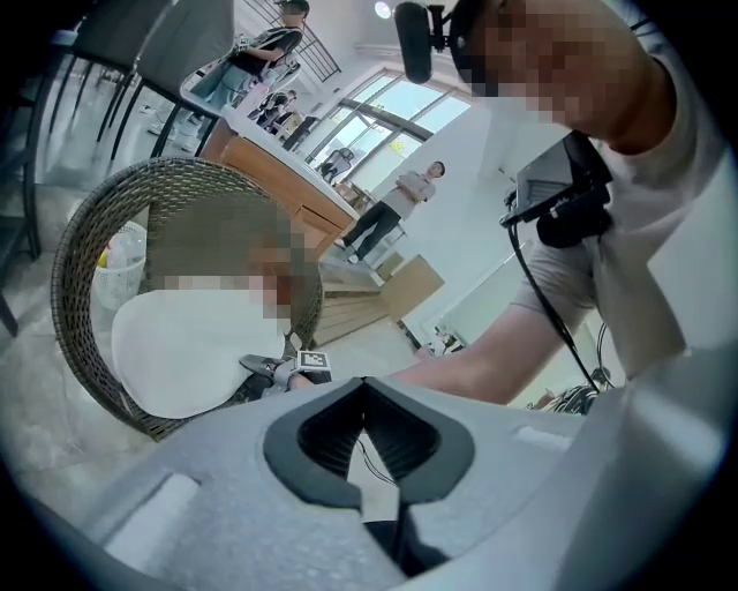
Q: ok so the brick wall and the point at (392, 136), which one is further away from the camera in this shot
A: no brick wall visible
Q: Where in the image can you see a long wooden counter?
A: (276, 174)
